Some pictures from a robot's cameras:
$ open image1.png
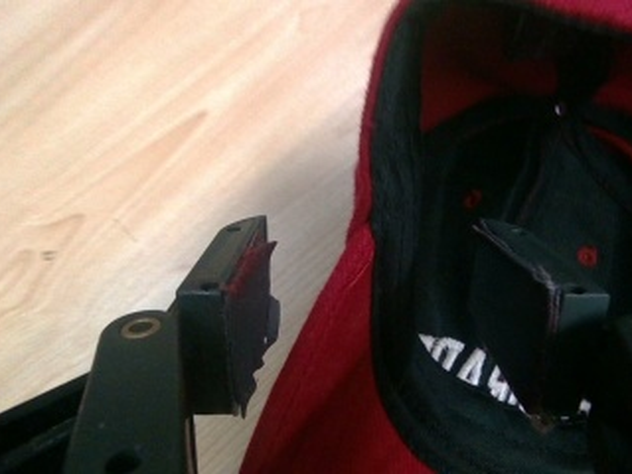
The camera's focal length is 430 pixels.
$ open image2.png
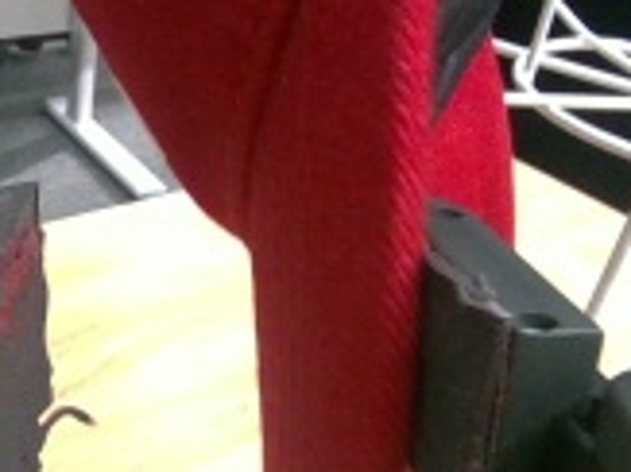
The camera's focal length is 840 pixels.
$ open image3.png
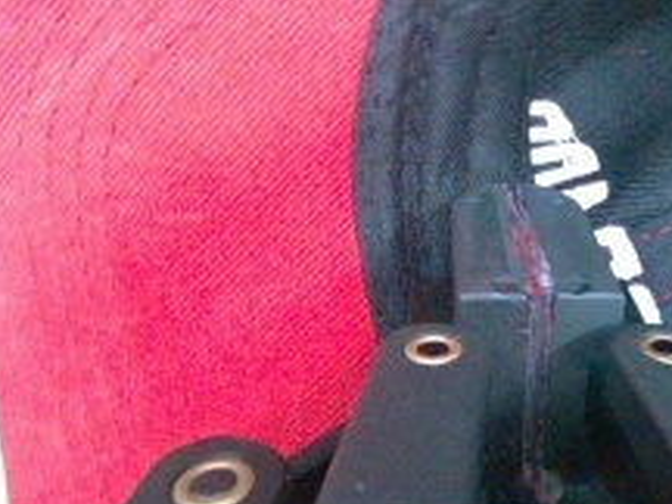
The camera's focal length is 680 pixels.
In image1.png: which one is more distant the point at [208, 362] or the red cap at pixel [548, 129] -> the red cap at pixel [548, 129]
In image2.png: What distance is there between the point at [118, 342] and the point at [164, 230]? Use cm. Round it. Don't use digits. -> twelve centimetres
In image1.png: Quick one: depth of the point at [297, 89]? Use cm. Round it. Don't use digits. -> twenty centimetres
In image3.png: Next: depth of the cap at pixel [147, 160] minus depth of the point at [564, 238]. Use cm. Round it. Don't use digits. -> five centimetres
